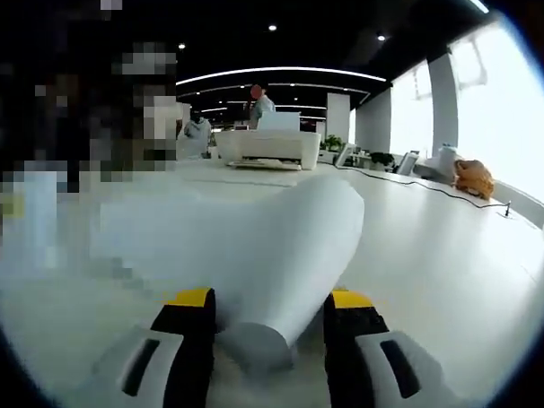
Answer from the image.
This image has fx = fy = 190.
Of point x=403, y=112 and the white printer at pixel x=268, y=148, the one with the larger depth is point x=403, y=112.
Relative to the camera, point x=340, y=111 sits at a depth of 186.2 inches.
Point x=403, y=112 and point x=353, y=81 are 69.0 inches apart.
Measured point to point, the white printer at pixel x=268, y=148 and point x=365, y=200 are 18.7 inches apart.
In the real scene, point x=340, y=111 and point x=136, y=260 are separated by 225.8 inches, point to point.
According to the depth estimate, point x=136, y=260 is 5.6 inches from the camera.
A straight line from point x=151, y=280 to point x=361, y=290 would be 6.6 inches long.
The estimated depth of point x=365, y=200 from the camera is 14.3 inches.
